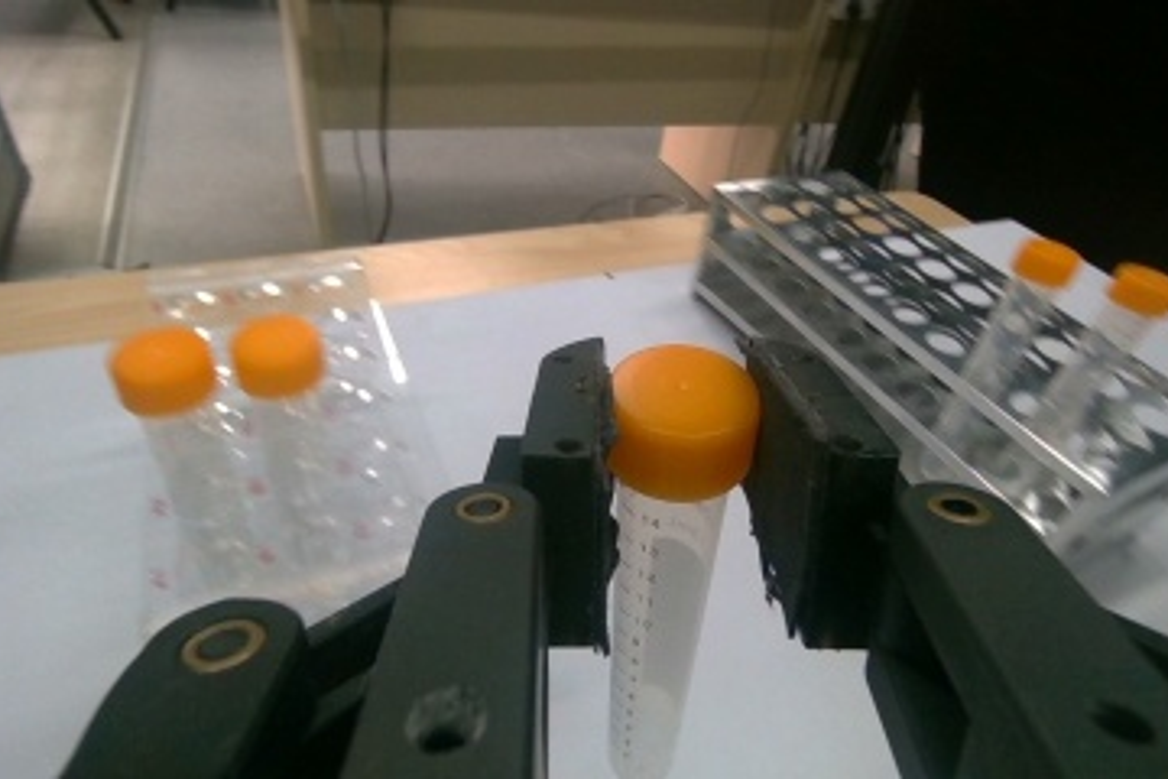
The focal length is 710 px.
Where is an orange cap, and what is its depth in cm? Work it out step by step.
Location: (686, 404)
Opposite edges: (619, 421), (758, 426)
Apparent size = sqrt((758 - 619)^2 + (426 - 421)^2) = 139 px
Actual size: about 1.9 cm
Depth = focal length * actual size / apparent size = 710 * 1.9 / 139 = 9.7 cm
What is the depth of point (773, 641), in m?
0.26
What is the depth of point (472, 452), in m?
0.31
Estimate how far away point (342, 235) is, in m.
1.69
